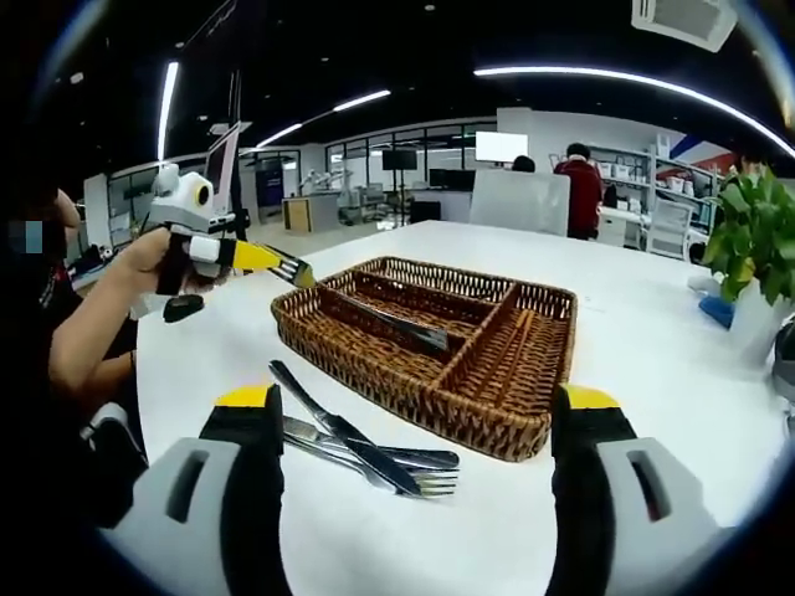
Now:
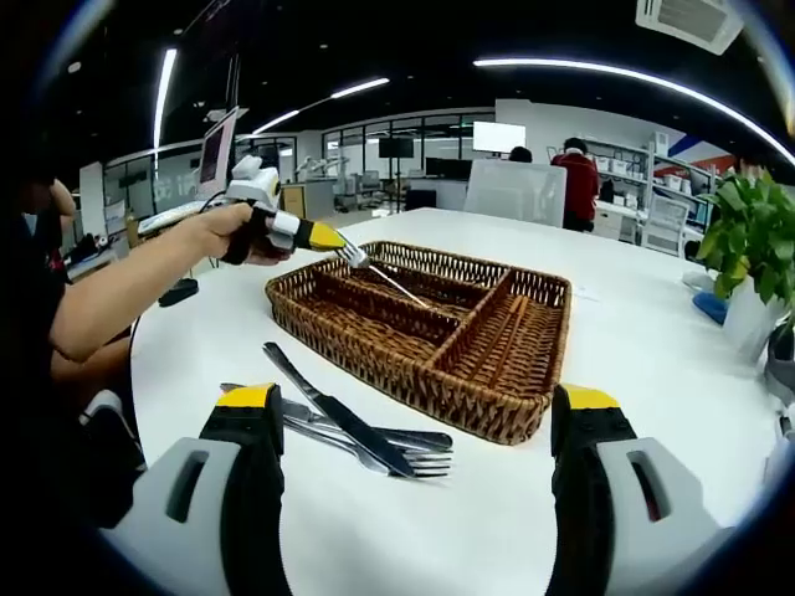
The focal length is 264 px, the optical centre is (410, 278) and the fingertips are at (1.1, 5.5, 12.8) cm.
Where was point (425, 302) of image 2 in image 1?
[431, 318]
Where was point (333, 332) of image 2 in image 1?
[339, 351]
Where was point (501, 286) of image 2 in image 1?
[506, 300]
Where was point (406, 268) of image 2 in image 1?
[411, 284]
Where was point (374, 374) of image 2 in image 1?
[380, 392]
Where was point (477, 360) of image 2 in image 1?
[484, 377]
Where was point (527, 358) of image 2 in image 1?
[533, 373]
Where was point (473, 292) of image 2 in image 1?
[479, 308]
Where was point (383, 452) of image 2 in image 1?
[389, 471]
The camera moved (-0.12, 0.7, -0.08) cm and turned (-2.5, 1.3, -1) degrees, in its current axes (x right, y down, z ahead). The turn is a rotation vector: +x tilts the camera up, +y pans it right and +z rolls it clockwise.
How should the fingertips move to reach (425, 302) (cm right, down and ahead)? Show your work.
In image 1: (431, 318)
Lens distortion: small
Without the rotation = (431, 318) rotated by (2.5, -1.3, 1) degrees = (424, 307)
Disparity in y = 307 - 302 = 5 px, too small to triangulate
Depth ~ 36.5 cm
Right of the camera = (x - centre x) * depth / focal length = (425 - 410) * 36.5 / 264 = 2.1 cm
Down from the camera = (y - centre y) * depth / focal length = (302 - 278) * 36.5 / 264 = 3.3 cm
Offset = (right, down, depth) - fingertips = (2.1, 3.3, 36.5) - (1.1, 5.5, 12.8) = (1.0, -2.2, 23.7) cm
Would closing now pinch that exact spot? no
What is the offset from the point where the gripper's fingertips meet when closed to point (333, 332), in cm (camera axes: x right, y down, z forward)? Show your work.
In image 1: (339, 351)
Lens distortion: small
Without the rotation = (339, 351) rotated by (2.5, -1.3, 1) degrees = (332, 338)
Disparity in y = 338 - 332 = 6 px, too small to triangulate
Depth ~ 23.7 cm
Right of the camera ~ -7.2 cm
Down from the camera ~ 5.1 cm
Offset = (right, down, depth) - fingertips = (-7.2, 5.1, 23.7) - (1.1, 5.5, 12.8) = (-8.3, -0.4, 10.9) cm
Would closing now pinch that exact spot? no
